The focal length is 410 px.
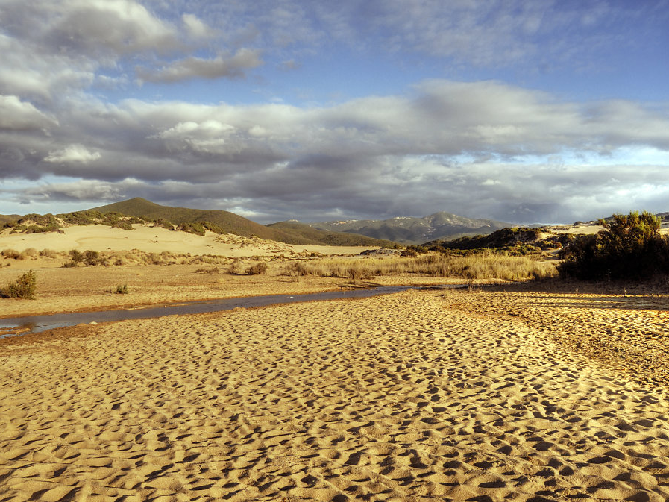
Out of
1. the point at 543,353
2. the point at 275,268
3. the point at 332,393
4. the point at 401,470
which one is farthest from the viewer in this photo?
the point at 275,268

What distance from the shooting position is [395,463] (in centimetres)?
478

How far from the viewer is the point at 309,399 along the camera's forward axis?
699 cm

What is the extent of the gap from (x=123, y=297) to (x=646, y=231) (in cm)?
2743

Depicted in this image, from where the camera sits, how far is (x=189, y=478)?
4.63 m

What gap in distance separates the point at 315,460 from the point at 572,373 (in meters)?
5.41

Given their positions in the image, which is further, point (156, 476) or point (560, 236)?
point (560, 236)

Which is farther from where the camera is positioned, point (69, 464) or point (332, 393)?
point (332, 393)

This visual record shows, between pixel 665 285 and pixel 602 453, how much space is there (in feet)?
57.9

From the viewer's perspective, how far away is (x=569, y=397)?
6403 mm

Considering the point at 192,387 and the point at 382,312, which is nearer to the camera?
the point at 192,387

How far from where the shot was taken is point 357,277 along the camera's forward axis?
3250cm

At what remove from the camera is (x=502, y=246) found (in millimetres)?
56415

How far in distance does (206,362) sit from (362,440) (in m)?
5.27

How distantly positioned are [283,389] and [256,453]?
232 centimetres

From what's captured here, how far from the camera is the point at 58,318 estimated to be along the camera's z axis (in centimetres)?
1693

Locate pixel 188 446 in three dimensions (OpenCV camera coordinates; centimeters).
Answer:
(-194, 260, 549)

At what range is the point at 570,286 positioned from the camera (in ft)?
69.7

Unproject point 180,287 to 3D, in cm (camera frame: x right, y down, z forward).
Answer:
(-970, 231, 2596)

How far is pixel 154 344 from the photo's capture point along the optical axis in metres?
11.5

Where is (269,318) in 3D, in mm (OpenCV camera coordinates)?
(-2372, 2495, 15049)

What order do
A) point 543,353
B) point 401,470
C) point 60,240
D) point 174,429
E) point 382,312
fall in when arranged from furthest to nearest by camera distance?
point 60,240, point 382,312, point 543,353, point 174,429, point 401,470

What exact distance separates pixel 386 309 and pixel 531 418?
34.3ft
